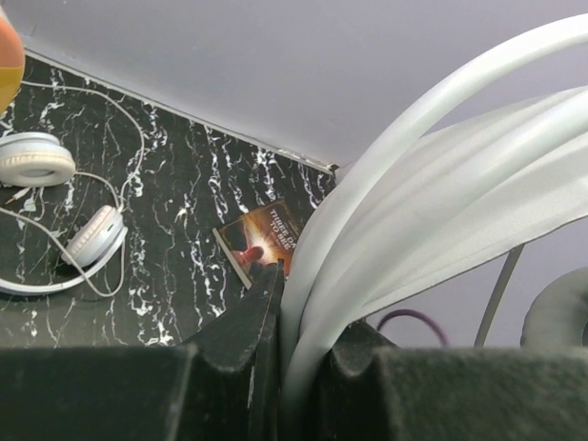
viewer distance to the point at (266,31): 70.7 centimetres.
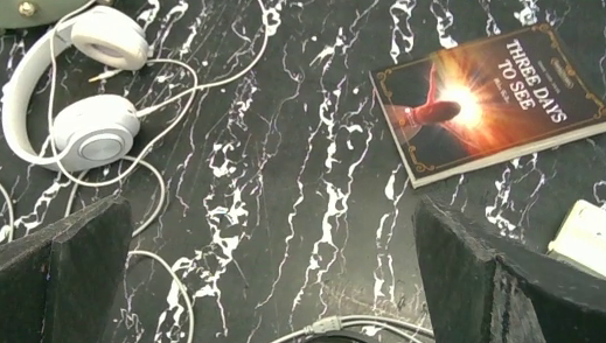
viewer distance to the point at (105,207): 13.1 centimetres.
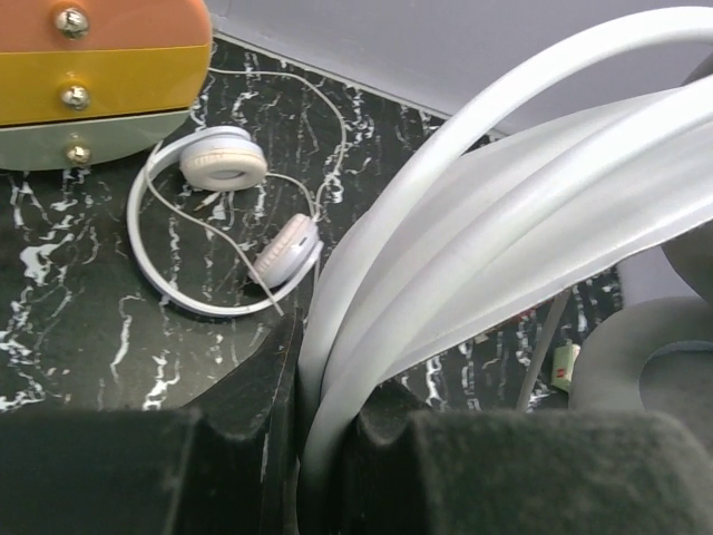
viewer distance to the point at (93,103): 38.8 centimetres.
